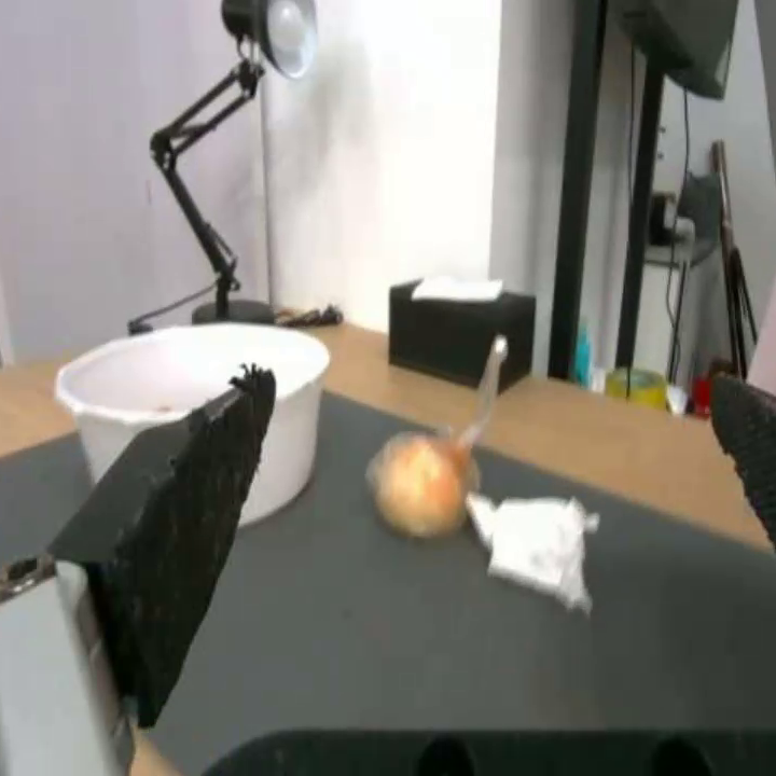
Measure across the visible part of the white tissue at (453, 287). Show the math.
Real size ≈ 13.2 cm
Endpoints: (415, 287), (501, 289)
Apparent size = √((501 - 415)² + (289 - 287)²) = 86 px
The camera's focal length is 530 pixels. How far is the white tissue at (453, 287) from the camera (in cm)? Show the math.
Depth = focal length · real size / apparent size = 530 · 13.2 / 86 = 81.3 cm
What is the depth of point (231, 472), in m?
0.102
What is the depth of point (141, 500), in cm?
7.8
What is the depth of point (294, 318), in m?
0.976
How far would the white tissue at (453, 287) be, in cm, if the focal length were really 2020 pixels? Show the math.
Depth = focal length · real size / apparent size = 2020 · 13.2 / 86 = 310.0 cm
